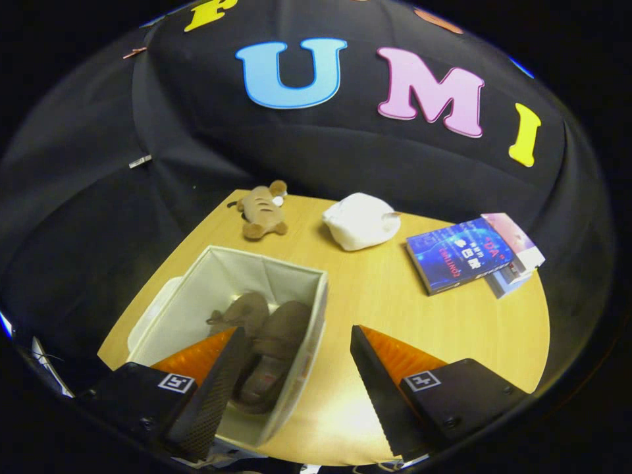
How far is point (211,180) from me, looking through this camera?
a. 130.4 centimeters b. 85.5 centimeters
b
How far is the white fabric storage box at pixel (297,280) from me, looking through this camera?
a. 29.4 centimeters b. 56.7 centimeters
a
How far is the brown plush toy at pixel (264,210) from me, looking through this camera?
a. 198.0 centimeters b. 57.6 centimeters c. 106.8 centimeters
b
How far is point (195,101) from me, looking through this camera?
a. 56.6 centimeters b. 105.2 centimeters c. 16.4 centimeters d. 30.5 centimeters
a
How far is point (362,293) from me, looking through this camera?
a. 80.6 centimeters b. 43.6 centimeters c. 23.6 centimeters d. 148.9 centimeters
b
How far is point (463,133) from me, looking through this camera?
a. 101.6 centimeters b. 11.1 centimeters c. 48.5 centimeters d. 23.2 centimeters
c
